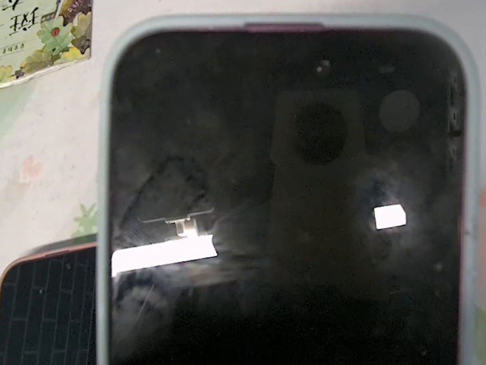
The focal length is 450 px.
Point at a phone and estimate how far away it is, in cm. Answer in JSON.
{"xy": [285, 240], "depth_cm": 8.2}
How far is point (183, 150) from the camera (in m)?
0.08
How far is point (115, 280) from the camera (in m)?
0.08
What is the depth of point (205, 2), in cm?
28.8
